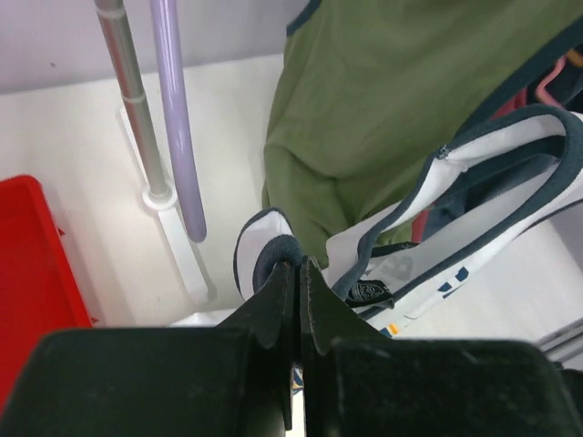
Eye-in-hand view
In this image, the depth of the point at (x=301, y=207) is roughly five hundred fifty-two millimetres.
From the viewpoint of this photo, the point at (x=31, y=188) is four hundred eighty-three millimetres away.
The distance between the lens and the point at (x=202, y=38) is six hundred sixty-five millimetres.
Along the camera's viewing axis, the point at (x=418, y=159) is four hundred forty millimetres out.
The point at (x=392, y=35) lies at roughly three hundred eighty-nine millimetres from the camera.
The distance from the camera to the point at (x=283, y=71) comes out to five hundred forty-two millimetres.
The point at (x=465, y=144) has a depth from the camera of two hundred forty-one millimetres.
